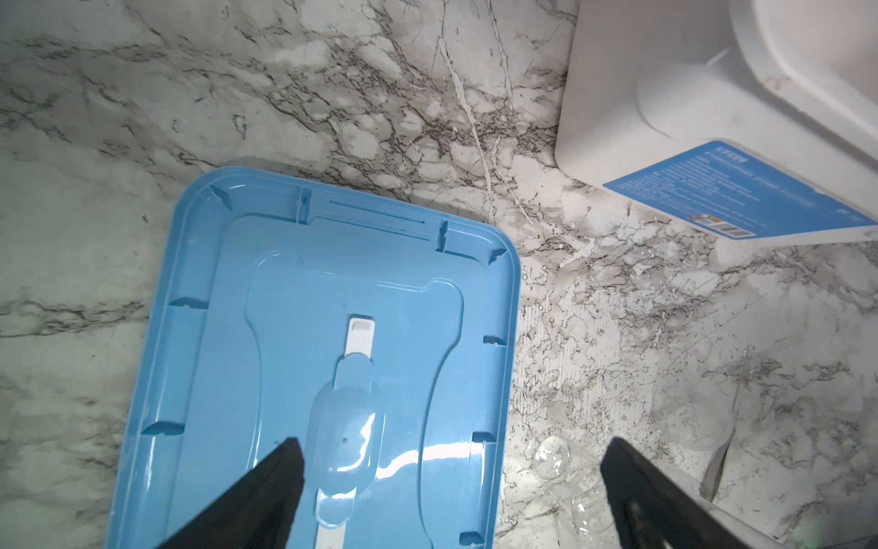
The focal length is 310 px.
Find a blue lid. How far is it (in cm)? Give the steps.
Position in the image: (294, 258)
Endpoints: (143, 353), (507, 402)
Span in the image = √((507 - 143)² + (402 - 353)²) = 367 px
Actual span ≈ 25.1 cm
Depth = focal length × actual span / span in the image = 310 × 25.1 / 367 = 21.2 cm
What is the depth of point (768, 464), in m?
0.365
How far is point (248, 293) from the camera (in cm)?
21.0
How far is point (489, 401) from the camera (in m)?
0.258
